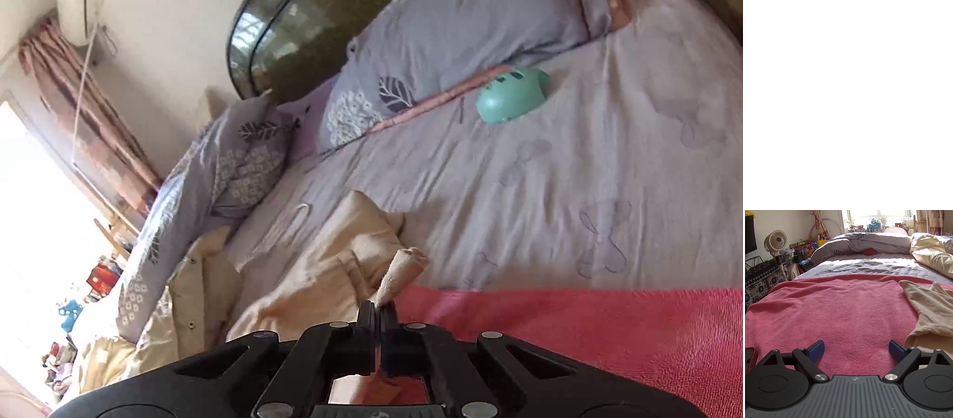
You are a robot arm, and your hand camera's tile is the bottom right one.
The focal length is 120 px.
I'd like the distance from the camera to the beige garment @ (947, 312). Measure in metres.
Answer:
Around 0.159 metres.
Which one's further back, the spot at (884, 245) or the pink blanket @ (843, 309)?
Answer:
The more distant is the spot at (884, 245).
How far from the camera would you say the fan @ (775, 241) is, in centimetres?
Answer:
90.3 centimetres from the camera.
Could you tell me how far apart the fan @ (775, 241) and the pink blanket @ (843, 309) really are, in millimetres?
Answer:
approx 1270 millimetres
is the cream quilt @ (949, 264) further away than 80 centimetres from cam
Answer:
no
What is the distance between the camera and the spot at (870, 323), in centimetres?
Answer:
Its depth is about 18.4 centimetres.
